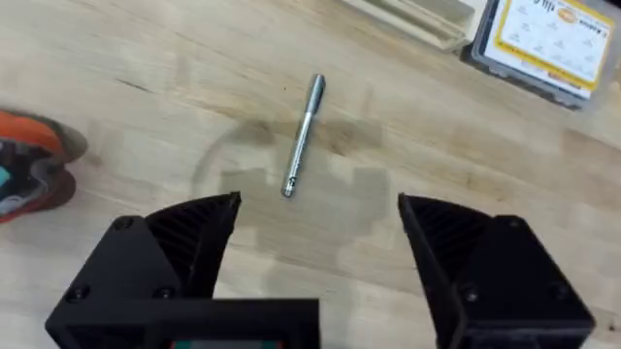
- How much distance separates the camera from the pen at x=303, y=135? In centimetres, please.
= 40
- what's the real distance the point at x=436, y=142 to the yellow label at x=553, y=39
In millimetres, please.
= 185
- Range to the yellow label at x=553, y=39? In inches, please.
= 17
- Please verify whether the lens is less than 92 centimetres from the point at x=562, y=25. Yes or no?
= yes
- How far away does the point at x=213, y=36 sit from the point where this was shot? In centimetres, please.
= 38
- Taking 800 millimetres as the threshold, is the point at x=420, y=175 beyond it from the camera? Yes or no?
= no
